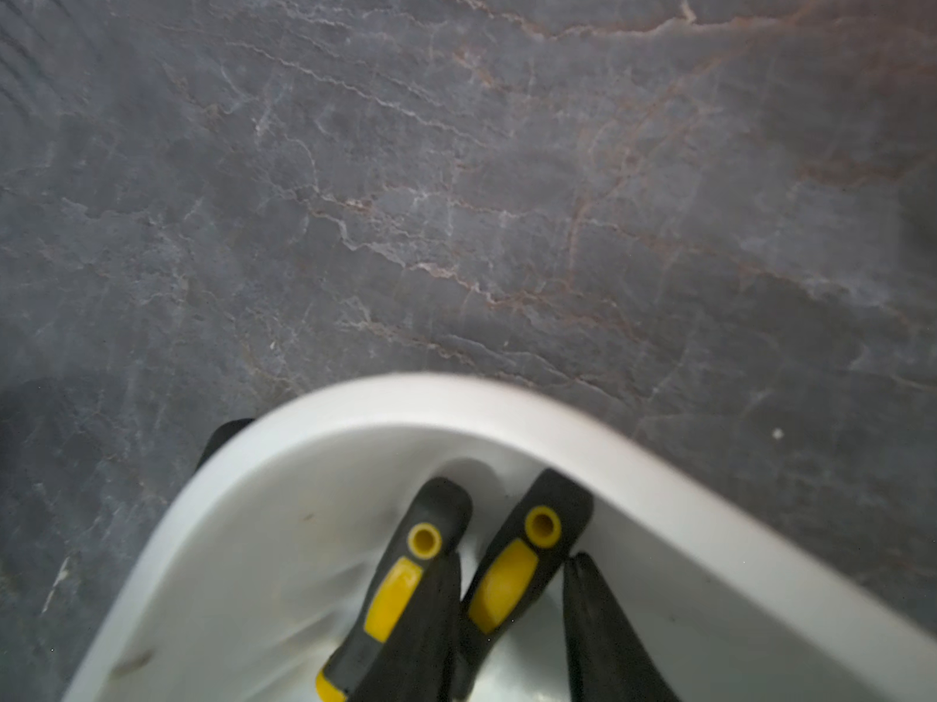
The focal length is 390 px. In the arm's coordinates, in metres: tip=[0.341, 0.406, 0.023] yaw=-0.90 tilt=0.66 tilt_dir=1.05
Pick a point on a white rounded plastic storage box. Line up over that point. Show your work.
White rounded plastic storage box: pixel (239, 601)
Spot straight below the gripper: (514, 573)
Error right in the picture ~ -0.041 m
Error up in the picture ~ 0.005 m (measured in the arm's xy plane; from this camera angle, the point appears below the landing spot)
Picture right, in the arm's axes = (cos(yaw), sin(yaw)) = (cos(-0.90), sin(-0.90)) = (0.622, -0.783)
Picture up, in the arm's axes = (-sin(yaw), cos(yaw)) = (0.783, 0.622)
Move = error right * picture right + error up * picture up = -0.041 * (0.622, -0.783) + 0.005 * (0.783, 0.622) = (-0.022, 0.035) m
Target = tip + move = (0.341, 0.406) + (-0.022, 0.035) = (0.319, 0.441) m
Distance to move = sqrt((-0.022)**2 + 0.035**2) = 0.041 m
Lined up already (within 0.02 m)? 0.041 >= 0.02, so no
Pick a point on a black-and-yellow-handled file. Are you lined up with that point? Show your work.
Black-and-yellow-handled file: pixel (544, 525)
Spot straight below the gripper: (514, 573)
Error right in the picture ~ 0.009 m
Error up in the picture ~ 0.012 m
Picture right, in the arm's axes = (cos(yaw), sin(yaw)) = (cos(-0.90), sin(-0.90)) = (0.622, -0.783)
Picture up, in the arm's axes = (-sin(yaw), cos(yaw)) = (0.783, 0.622)
Move = error right * picture right + error up * picture up = 0.009 * (0.622, -0.783) + 0.012 * (0.783, 0.622) = (0.015, 0.000) m
Target = tip + move = (0.341, 0.406) + (0.015, 0.000) = (0.356, 0.406) m
Distance to move = sqrt(0.015**2 + 0.000**2) = 0.015 m
Lined up (within 0.02 m)? 0.015 < 0.02, so yes
